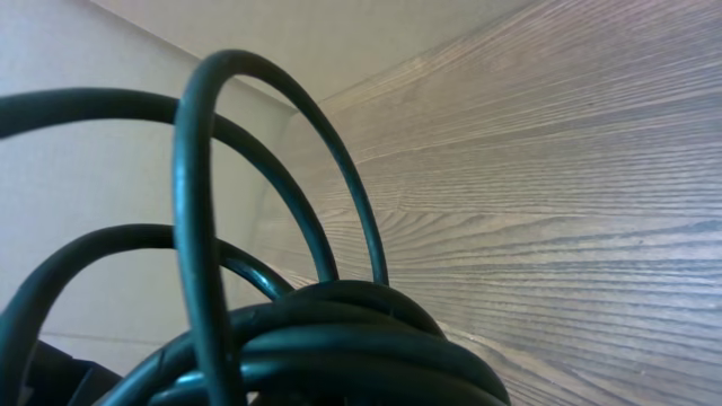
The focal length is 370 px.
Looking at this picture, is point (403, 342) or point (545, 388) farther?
point (545, 388)

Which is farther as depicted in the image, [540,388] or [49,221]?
[49,221]

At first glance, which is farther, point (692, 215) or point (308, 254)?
point (308, 254)

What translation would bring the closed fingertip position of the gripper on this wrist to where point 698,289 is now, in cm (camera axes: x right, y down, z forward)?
(21.8, 2.2, 13.7)

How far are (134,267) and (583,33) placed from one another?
860 mm

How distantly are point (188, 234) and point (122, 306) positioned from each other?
855 mm

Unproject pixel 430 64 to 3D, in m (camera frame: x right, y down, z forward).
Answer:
(0.107, -0.200, 0.538)

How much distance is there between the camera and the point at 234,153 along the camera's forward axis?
0.897 m

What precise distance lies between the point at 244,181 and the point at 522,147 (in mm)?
706

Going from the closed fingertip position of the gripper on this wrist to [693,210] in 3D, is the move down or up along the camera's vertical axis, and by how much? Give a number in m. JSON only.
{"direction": "up", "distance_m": 0.028}

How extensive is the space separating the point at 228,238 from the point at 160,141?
0.267 m

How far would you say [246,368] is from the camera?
6.7cm

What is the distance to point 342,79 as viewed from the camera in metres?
0.713

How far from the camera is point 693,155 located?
25.5cm

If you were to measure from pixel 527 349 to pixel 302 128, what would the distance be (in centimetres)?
70.0

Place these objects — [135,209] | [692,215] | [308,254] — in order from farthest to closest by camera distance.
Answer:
[135,209] > [308,254] > [692,215]

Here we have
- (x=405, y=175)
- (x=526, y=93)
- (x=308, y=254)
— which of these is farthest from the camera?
(x=308, y=254)

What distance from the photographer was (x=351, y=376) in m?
0.071

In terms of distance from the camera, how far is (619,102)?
1.004 ft

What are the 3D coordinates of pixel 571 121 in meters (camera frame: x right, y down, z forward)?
(0.197, -0.074, 0.336)

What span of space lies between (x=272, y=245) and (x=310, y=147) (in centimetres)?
23.2

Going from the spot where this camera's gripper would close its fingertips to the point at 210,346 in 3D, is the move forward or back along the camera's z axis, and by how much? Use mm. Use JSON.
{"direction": "back", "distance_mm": 32}

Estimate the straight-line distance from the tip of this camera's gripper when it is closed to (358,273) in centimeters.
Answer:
43.4

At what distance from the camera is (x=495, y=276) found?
0.348 metres

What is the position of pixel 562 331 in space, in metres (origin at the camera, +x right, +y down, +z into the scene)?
(0.161, 0.103, 0.287)

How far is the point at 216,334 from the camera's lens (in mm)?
63

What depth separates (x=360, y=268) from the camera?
20.65 inches
